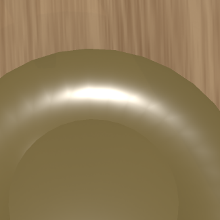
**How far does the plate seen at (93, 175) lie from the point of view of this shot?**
I'd say 202 millimeters.

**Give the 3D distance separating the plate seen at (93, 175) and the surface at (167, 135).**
Best guess: 43 millimeters.

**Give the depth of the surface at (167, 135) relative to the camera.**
Roughly 197 millimeters.

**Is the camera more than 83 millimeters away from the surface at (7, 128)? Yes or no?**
Yes.

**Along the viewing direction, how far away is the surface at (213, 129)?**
Close to 191 millimeters.

